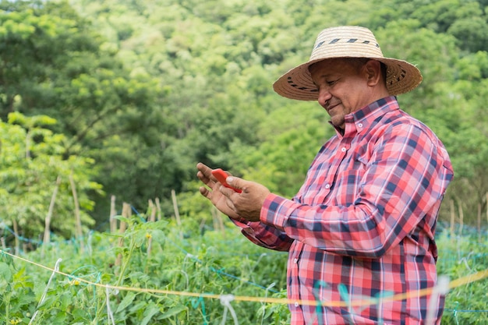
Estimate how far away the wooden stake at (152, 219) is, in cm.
326.2
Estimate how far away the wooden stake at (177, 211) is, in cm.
432.8
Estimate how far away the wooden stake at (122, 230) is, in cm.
316.0
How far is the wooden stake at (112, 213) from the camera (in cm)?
557.2
